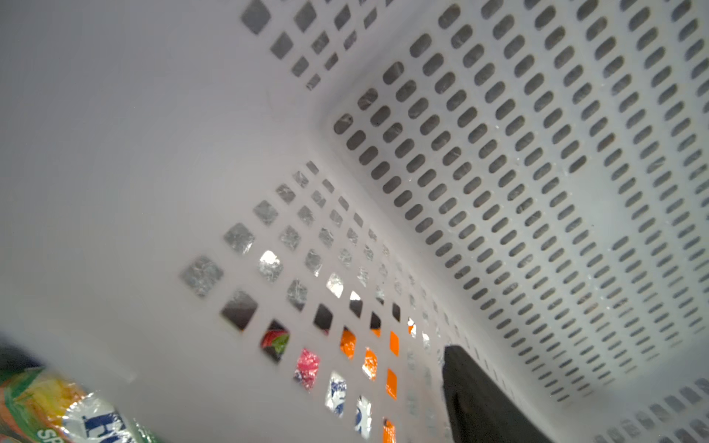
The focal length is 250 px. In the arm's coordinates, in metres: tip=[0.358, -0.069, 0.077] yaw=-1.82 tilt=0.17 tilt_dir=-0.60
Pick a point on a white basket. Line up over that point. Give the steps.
White basket: at (587, 217)
Where the gripper would land: (357, 359)
Offset right in the image ≈ 0.134 m
Offset up in the image ≈ 0.034 m
Image right, in the arm's axes = (cos(yaw), sin(yaw)) = (cos(-1.82), sin(-1.82)) = (-0.247, -0.969)
Image up, in the arm's axes = (-sin(yaw), cos(yaw)) = (0.969, -0.247)
Move = offset right × image right + offset up × image up = 0.134 × (-0.247, -0.969) + 0.034 × (0.969, -0.247) = (0.000, -0.138) m
Target = tip + move = (0.358, -0.069) + (0.000, -0.138) = (0.358, -0.207) m
Length of the move = √(0.000² + (-0.138)²) = 0.138 m
Lined up before the move (within 0.02 m)? 0.138 ≥ 0.02, so no
